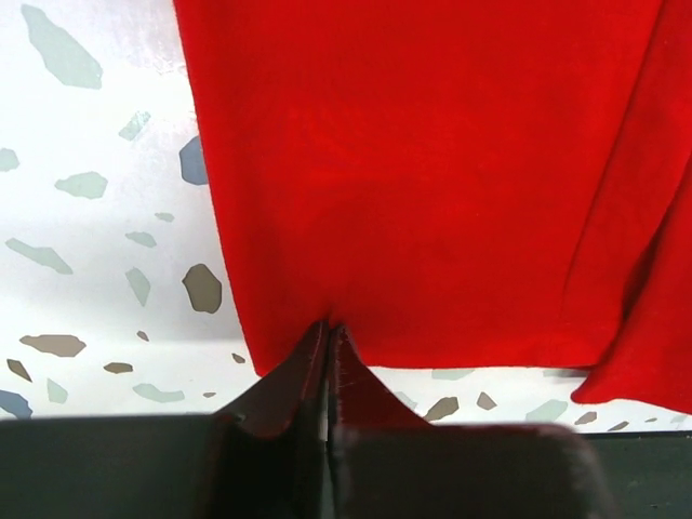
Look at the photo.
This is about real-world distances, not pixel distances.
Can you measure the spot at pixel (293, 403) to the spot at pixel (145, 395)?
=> 4.6 inches.
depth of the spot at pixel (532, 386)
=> 7.1 inches.
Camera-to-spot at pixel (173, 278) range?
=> 5.3 inches.
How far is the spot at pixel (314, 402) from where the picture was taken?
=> 3.2 inches.
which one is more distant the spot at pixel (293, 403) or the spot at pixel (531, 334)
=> The spot at pixel (531, 334).
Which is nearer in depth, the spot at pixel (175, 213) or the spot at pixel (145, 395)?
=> The spot at pixel (175, 213).
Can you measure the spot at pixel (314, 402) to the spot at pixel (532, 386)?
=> 5.2 inches.
